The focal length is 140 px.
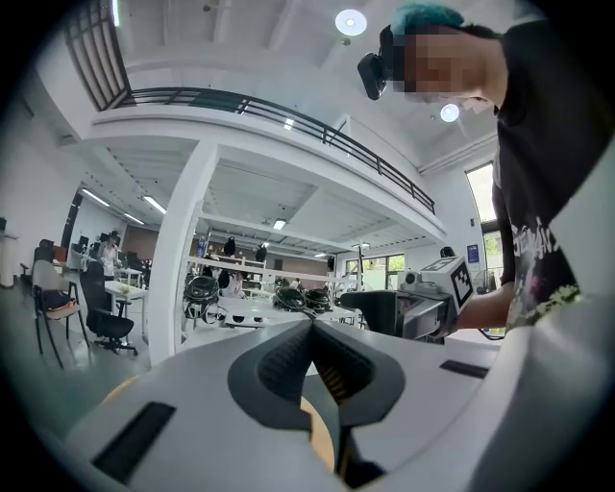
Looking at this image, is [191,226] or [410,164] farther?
[410,164]

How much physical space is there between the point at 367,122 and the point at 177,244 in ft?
15.211

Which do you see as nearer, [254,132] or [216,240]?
[254,132]

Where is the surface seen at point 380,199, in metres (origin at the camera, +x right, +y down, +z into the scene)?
(1.108, -0.792, 2.130)

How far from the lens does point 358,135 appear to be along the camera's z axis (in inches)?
113.67

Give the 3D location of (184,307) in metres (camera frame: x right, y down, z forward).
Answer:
(-1.091, 0.502, 0.975)

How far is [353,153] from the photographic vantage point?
93.08 inches

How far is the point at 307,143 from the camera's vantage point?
156.0 centimetres

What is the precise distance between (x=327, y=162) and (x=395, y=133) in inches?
132.63

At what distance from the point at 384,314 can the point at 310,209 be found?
300.7cm

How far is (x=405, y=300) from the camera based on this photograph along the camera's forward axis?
20.8 centimetres

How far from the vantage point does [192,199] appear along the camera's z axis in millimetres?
1078

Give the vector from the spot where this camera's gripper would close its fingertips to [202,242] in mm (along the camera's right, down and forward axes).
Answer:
(-1047, -114, 1102)

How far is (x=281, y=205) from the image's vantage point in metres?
3.012

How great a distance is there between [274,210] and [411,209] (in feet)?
9.836

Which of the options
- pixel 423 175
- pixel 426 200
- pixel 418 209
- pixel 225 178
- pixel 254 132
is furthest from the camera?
pixel 423 175

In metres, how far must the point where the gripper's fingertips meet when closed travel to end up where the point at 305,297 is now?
1.810

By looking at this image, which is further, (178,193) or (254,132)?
(254,132)

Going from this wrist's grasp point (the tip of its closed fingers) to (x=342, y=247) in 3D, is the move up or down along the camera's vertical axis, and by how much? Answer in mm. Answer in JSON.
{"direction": "up", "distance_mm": 73}

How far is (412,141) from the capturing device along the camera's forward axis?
3.297m

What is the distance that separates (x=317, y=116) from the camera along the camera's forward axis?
308.2cm

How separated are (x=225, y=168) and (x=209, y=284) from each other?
178.7 cm

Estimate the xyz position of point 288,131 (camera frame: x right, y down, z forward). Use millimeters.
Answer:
(-263, -1430, 1473)

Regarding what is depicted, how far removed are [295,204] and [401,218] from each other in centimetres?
212.6

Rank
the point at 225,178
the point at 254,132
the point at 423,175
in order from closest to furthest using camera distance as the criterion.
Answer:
the point at 254,132 < the point at 225,178 < the point at 423,175

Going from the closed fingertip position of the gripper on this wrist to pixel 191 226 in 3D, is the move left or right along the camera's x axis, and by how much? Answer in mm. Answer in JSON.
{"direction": "left", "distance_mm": 1112}

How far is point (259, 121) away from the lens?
1.333m
